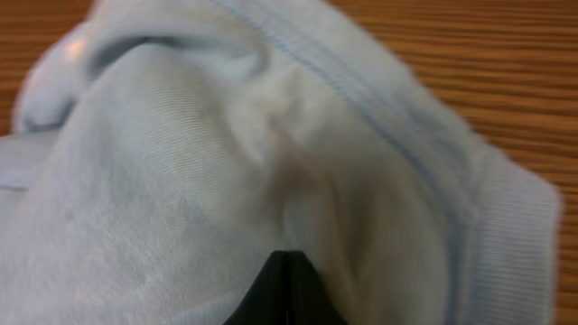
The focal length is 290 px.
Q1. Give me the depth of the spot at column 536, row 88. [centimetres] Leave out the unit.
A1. 10.0

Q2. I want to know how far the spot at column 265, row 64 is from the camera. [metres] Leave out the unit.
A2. 0.113

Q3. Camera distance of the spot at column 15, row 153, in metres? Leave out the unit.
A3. 0.116

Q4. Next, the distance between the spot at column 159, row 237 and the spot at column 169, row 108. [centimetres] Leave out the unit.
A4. 4.7

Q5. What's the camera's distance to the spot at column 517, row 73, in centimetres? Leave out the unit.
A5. 10.1

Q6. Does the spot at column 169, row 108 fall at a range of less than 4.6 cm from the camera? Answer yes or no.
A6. no

